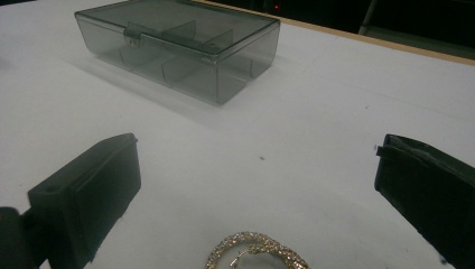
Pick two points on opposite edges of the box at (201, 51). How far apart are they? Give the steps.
Real size ≈ 20.9 cm
Edge pixels: (79, 26), (269, 66)
Size in the image = √((269 - 79)² + (66 - 26)²) = 194 px
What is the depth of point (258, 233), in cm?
13.1
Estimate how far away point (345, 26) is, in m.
1.46
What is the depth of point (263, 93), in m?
0.24
